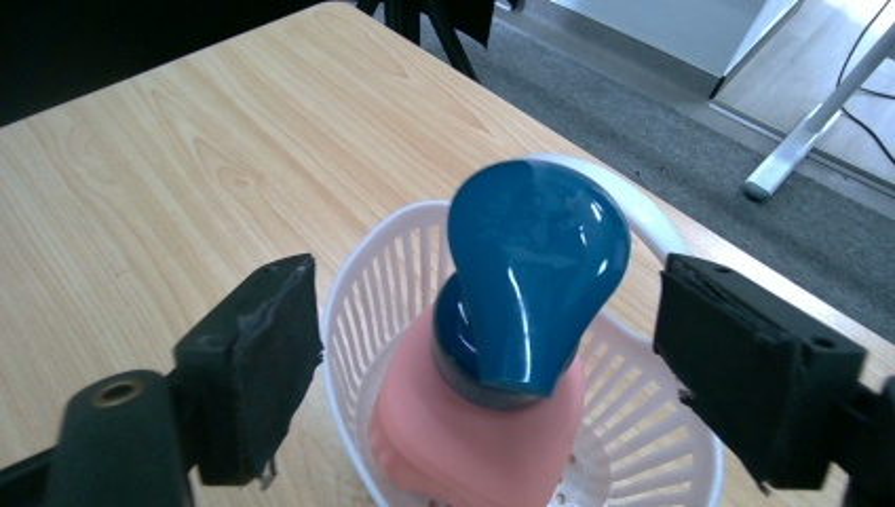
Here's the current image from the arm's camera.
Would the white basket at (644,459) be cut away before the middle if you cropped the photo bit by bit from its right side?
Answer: Yes.
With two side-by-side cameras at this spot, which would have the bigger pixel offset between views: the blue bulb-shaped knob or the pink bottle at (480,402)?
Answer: The blue bulb-shaped knob.
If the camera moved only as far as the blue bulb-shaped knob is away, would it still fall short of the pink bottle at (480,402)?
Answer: Yes.
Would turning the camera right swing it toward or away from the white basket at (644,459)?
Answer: Toward.
